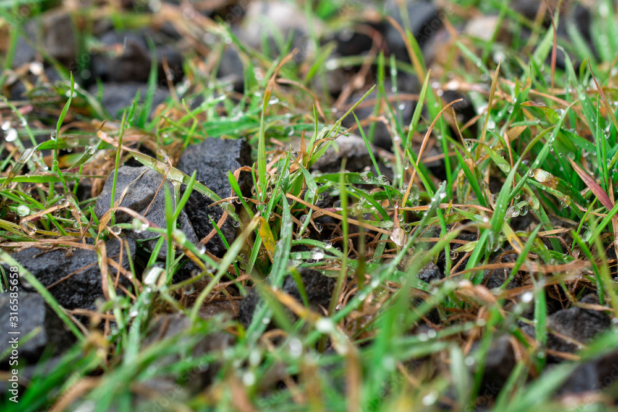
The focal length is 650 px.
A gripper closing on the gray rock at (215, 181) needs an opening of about 2 cm.
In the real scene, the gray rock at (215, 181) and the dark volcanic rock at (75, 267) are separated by 4 cm, point to point.
